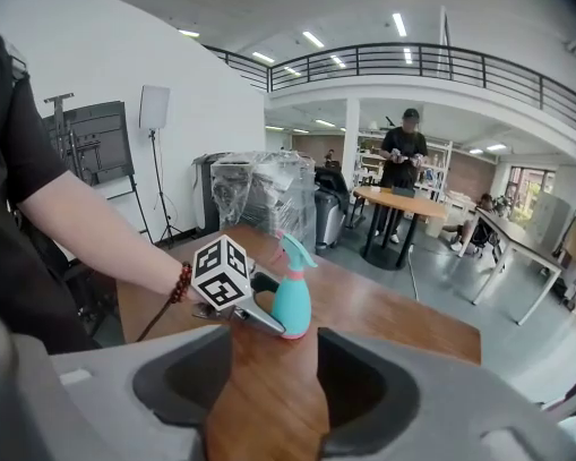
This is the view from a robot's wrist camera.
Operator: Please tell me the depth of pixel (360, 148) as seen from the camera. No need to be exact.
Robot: Roughly 3.4 meters from the viewpoint.
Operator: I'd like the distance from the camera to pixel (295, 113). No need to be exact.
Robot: The depth is 4.6 meters.
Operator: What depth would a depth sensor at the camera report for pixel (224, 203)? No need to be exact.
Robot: Looks like 1.0 meters.
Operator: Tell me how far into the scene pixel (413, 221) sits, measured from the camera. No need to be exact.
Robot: 1.5 meters.
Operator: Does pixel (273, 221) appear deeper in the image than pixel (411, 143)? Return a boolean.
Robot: False
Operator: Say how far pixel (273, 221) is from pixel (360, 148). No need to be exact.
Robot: They're about 3.4 meters apart.
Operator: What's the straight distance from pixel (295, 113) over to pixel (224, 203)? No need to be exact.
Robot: It's about 5.0 meters.
